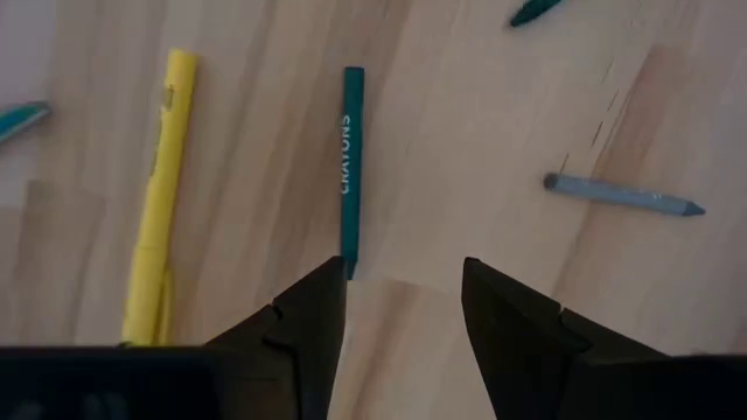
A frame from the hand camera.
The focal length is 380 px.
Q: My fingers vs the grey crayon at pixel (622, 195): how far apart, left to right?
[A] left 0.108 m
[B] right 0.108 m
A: B
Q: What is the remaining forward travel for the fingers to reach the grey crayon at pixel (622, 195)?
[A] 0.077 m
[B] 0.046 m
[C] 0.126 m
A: A
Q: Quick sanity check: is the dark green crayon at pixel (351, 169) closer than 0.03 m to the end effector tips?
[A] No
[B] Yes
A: A
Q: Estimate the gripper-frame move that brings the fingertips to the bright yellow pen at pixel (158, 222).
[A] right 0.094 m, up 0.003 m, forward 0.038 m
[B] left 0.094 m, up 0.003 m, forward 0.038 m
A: B
